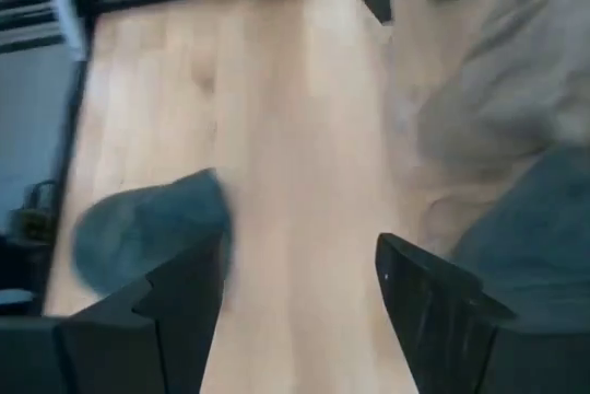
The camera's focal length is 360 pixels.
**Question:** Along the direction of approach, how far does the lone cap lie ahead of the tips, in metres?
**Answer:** 0.305 metres.

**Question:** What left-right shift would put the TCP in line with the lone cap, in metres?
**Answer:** 0.152 metres left.

